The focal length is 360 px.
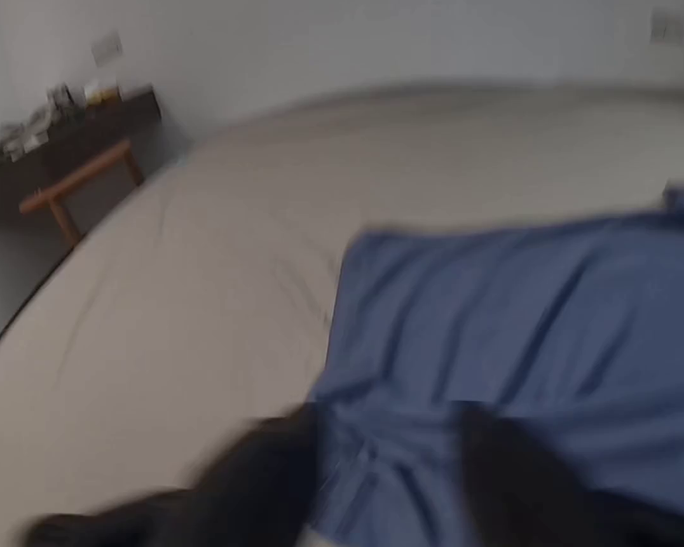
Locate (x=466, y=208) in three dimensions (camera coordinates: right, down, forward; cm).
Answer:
(17.5, -9.3, 48.5)

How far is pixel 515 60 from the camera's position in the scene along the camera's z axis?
96.6 centimetres

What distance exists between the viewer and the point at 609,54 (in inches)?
33.77

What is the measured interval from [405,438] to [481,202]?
1.186 feet

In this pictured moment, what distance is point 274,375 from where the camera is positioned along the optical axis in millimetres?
334

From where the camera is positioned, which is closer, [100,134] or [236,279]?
[236,279]

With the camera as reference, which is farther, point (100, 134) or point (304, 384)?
point (100, 134)

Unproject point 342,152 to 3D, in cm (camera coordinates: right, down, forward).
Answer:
(-0.3, -26.3, 76.0)

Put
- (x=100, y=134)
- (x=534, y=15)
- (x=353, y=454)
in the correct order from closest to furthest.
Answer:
(x=353, y=454)
(x=534, y=15)
(x=100, y=134)

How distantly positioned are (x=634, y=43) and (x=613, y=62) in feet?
0.400

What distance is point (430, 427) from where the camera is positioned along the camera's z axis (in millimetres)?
258

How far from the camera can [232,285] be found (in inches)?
18.18

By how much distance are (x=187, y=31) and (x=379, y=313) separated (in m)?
1.332

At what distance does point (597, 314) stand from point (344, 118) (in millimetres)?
874

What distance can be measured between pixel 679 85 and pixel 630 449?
1504 mm

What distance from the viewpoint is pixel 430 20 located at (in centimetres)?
94.6

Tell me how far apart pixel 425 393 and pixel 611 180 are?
0.478 meters

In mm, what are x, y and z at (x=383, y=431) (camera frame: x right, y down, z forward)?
(29, 124, 265)

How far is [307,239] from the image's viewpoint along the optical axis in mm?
506

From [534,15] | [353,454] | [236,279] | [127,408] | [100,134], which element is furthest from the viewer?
[100,134]

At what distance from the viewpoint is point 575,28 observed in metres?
0.840

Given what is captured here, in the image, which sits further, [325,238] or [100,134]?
[100,134]

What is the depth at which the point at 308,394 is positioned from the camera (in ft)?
1.009
